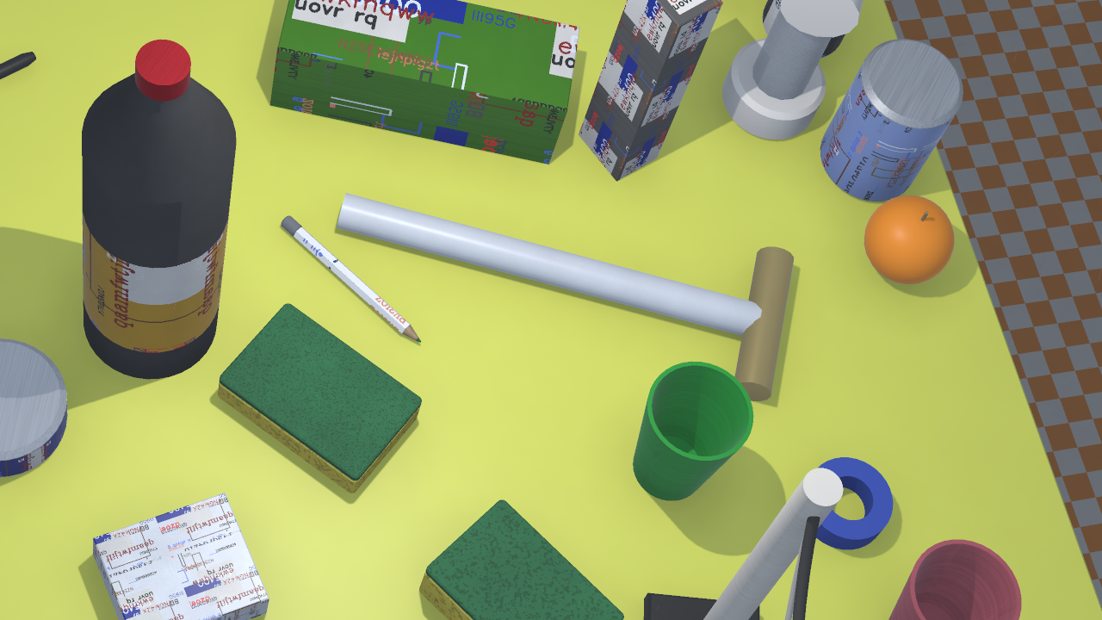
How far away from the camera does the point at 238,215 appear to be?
154.1cm

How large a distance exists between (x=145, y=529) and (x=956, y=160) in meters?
1.474

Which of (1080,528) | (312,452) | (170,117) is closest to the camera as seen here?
(170,117)

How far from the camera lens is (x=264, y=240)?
1536 mm

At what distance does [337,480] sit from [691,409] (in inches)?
9.40

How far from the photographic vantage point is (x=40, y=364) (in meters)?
1.426

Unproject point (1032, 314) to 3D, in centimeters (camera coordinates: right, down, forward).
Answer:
(55.0, 0.5, 255.7)

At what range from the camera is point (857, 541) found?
1.494 metres

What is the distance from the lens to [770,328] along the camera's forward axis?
154.5 centimetres

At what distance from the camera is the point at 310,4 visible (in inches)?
60.79

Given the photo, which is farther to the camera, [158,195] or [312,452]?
[312,452]

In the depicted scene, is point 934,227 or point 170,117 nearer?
point 170,117

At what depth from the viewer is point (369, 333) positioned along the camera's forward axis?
151.7cm

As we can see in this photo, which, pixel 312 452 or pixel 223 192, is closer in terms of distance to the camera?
pixel 223 192

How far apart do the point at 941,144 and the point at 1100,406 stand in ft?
1.200

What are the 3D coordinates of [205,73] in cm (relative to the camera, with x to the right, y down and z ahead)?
(-24.5, -16.8, 158.8)

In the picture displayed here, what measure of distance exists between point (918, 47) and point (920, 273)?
15.9 cm

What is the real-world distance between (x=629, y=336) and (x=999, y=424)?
10.60 inches

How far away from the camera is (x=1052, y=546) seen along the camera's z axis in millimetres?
1537

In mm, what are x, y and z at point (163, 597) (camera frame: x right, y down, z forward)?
(-239, 177, 1377)

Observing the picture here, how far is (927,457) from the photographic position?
155.1 cm

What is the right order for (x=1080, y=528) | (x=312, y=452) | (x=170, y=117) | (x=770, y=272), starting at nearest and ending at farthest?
(x=170, y=117), (x=312, y=452), (x=770, y=272), (x=1080, y=528)

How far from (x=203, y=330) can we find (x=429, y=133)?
0.241m
